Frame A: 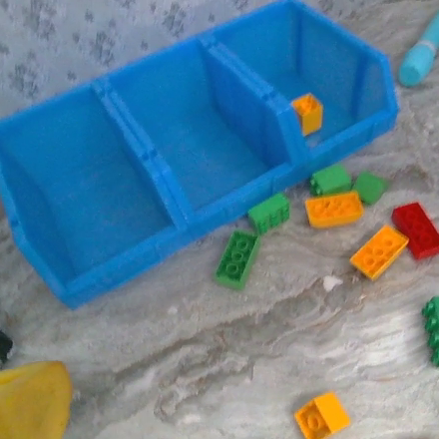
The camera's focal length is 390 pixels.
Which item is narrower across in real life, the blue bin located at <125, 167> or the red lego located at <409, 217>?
red lego
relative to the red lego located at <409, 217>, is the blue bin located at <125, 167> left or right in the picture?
left
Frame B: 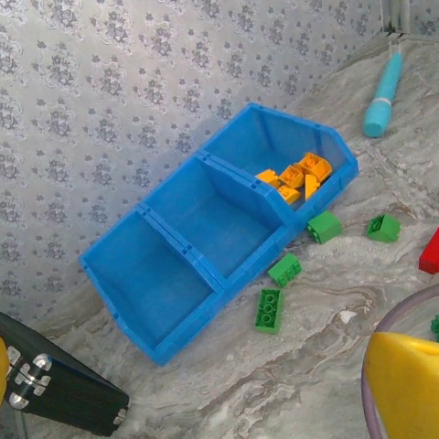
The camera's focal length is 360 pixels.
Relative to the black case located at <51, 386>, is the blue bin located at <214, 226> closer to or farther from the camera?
farther
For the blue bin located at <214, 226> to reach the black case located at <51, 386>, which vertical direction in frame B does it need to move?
down
